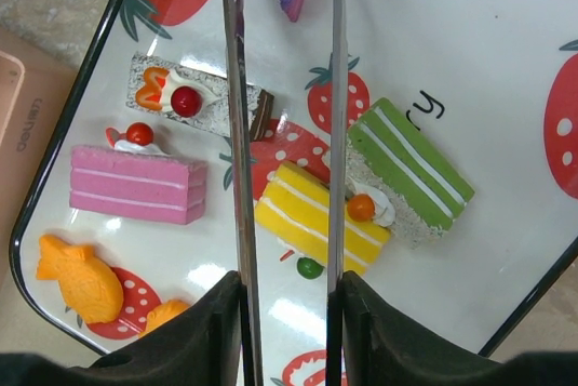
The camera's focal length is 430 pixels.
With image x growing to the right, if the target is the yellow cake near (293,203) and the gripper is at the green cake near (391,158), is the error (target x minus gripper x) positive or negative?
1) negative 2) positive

1)

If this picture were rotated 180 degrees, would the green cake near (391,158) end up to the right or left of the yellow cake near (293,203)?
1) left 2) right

1)

